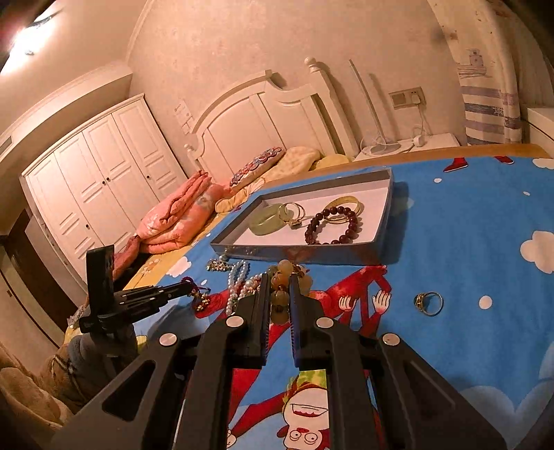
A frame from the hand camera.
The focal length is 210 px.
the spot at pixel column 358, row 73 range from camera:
786 millimetres
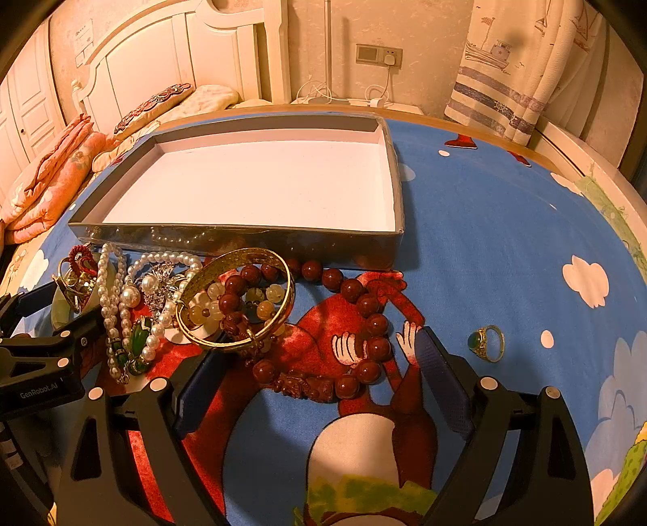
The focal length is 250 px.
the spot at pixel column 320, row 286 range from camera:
138 millimetres
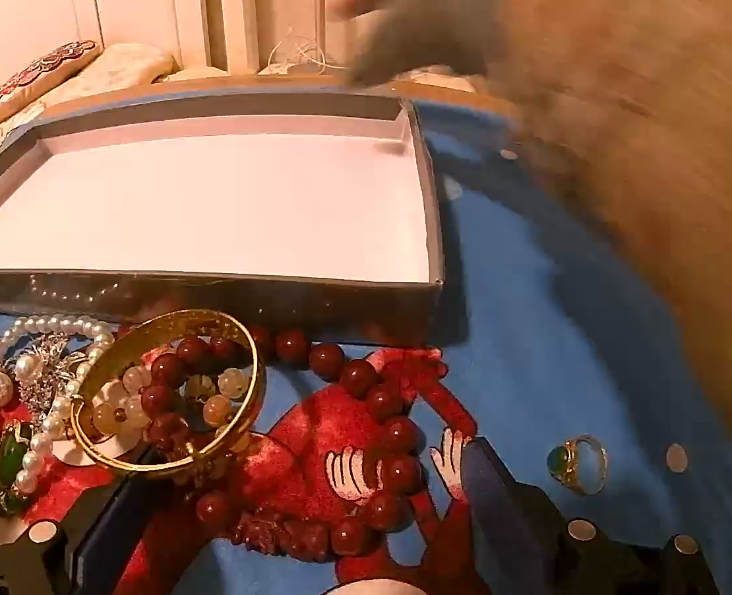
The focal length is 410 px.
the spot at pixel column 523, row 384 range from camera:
138 millimetres
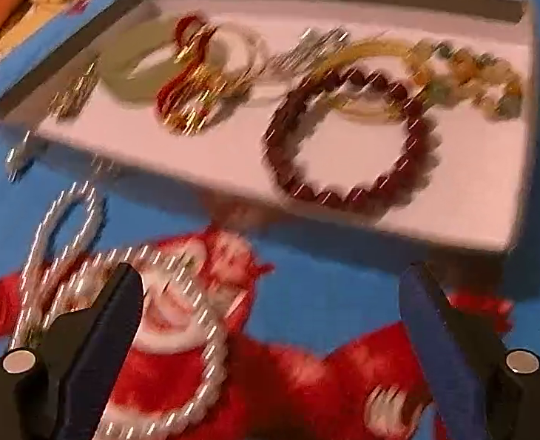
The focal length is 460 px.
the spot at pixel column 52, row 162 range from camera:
235 millimetres
